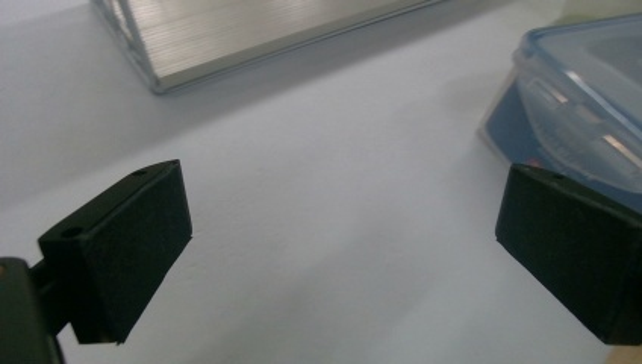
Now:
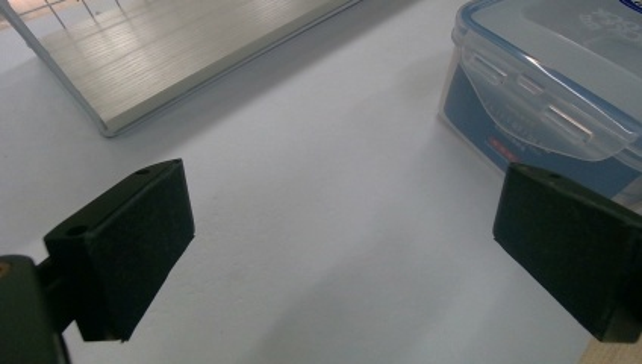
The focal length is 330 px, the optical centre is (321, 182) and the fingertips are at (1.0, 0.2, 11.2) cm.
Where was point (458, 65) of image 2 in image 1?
[512, 86]
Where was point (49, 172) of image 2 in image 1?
[94, 117]
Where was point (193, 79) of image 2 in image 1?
[247, 53]
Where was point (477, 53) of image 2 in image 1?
[539, 78]
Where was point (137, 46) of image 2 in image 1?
[193, 11]
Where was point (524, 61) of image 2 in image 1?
[587, 92]
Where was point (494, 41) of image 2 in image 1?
[558, 69]
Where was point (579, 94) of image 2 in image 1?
[638, 130]
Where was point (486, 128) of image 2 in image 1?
[528, 149]
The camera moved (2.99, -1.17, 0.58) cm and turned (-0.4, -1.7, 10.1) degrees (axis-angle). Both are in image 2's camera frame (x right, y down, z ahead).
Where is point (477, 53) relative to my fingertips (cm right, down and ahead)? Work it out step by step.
Same point in image 1: (539, 78)
Lens distortion: small
Without the rotation = (539, 78) rotated by (0.4, 1.7, -10.1) degrees = (531, 35)
Shift in x = 531 - 477 = 54 px
Pixels from centre = 531 - 321 = 210 px
Depth = (focal length × move right - pixels from centre × move ahead) / shift = (330 × 2.99 - 210 × 0.58) / 54 = (986.7 - 121.8) / 54 = 864.9 / 54 = 16.0 cm
Right of the camera = (x - centre x) × depth / focal length = (477 - 321) × 16.0 / 330 = 7.6 cm
Down from the camera = (y - centre y) × depth / focal length = (53 - 182) × 16.0 / 330 = -6.3 cm
Offset = (right, down, depth) - fingertips = (7.6, -6.3, 16.0) - (1.0, 0.2, 11.2) = (6.6, -6.5, 4.8) cm
Between the fingers? no
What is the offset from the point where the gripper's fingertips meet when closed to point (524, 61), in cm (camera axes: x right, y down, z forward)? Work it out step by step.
Same point in image 1: (587, 92)
Lens distortion: small
Without the rotation = (587, 92) rotated by (0.4, 1.7, -10.1) degrees = (583, 40)
Shift in x = 583 - 524 = 59 px
Pixels from centre = 583 - 321 = 262 px
Depth = (focal length × move right - pixels from centre × move ahead) / shift = (330 × 2.99 - 262 × 0.58) / 59 = (986.7 - 151.96) / 59 = 834.74 / 59 = 14.1 cm
Right of the camera ≈ 8.8 cm
Down from the camera ≈ -5.3 cm
Offset = (right, down, depth) - fingertips = (8.8, -5.3, 14.1) - (1.0, 0.2, 11.2) = (7.8, -5.5, 2.9) cm
Between the fingers? no
